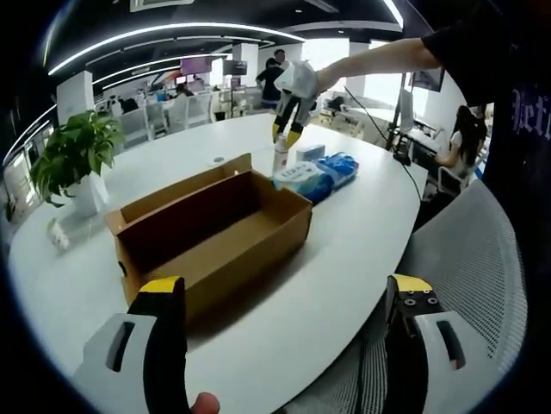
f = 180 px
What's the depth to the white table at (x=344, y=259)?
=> 12.0 inches.
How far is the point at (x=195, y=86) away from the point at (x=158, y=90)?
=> 132.7 inches.
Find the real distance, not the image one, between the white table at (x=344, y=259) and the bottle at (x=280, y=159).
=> 10.7 inches.
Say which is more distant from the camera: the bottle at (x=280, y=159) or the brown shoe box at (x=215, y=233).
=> The bottle.
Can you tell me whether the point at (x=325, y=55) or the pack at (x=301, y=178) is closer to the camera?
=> The pack at (x=301, y=178).
